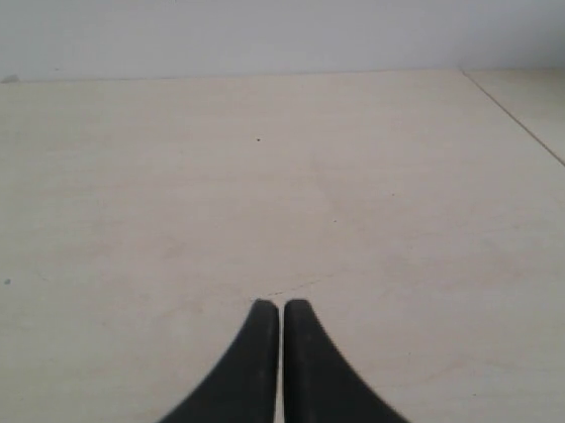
Q: Compute the depth of pixel [370, 253] in camera coordinates. Answer in centimetres. Answer in a sentence.
A: It's roughly 37.9 cm from the lens.
Q: What's the camera depth reading for pixel [190, 119]? Answer in centimetres. Tell me briefly.
A: Depth: 56.0 cm.
Q: what is the distance from camera to pixel [163, 7] minus the distance to pixel [35, 283]
Answer in centimetres. Answer in a sentence.
A: It's 25.0 cm farther away.
Q: Where along the depth axis is pixel [163, 186], counting from the camera? Answer in centimetres. Tell me briefly.
A: About 45.0 cm from the camera.
